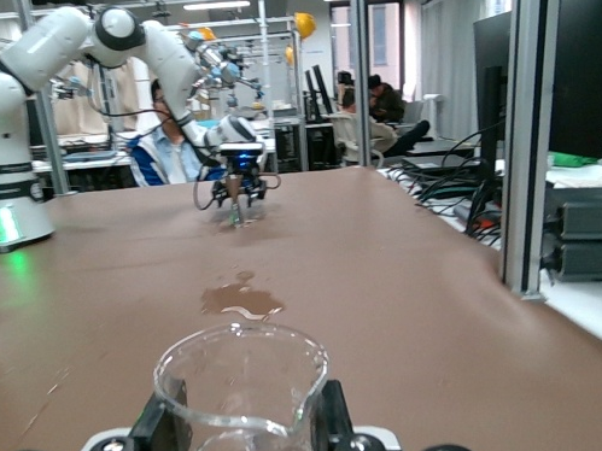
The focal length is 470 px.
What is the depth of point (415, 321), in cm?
60.9
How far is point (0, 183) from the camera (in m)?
1.07
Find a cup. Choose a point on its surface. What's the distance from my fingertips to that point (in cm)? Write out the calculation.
Where the fingertips would meet: at (250, 401), depth: about 16.4 cm
Cup: at (250, 379), depth: about 16.3 cm
Forward = object depth - fingertip depth = 16.3 - 16.4 = -0.1 cm
Right of the fingertips: about 0.0 cm
Down from the fingertips: about -0.8 cm
Distance = sqrt(forward^2 + right^2 + down^2) = sqrt((-0.1)^2 + 0.0^2 + (-0.8)^2) = 0.8 cm
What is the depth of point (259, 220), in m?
1.17
